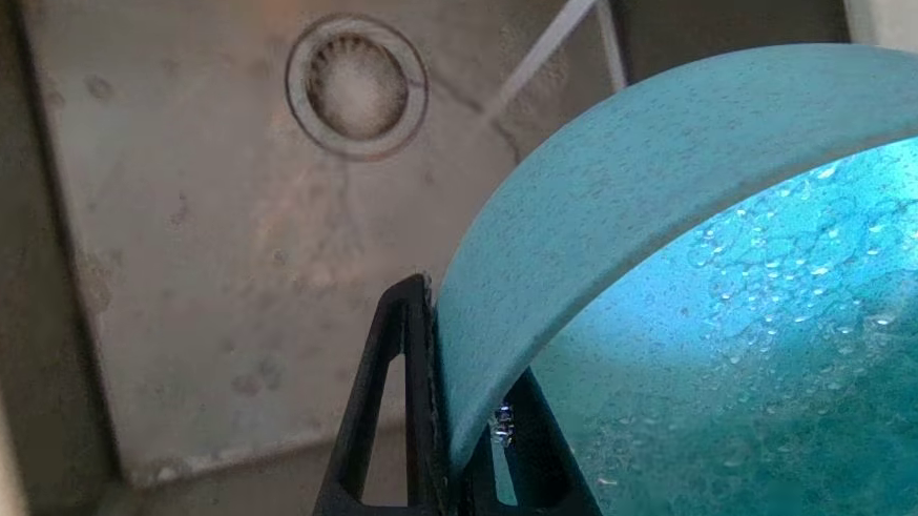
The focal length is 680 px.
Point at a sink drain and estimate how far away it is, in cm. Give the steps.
Pixel: (352, 68)
Endpoints: (291, 54), (420, 119)
Size in pixels = sqrt((420 - 291)^2 + (119 - 54)^2) = 144 px
Actual size ≈ 11.2 cm
Depth = focal length * actual size / size in pixels = 680 * 11.2 / 144 = 52.9 cm
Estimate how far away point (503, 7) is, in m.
0.567
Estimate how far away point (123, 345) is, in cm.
48.6
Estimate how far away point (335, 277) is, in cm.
52.9
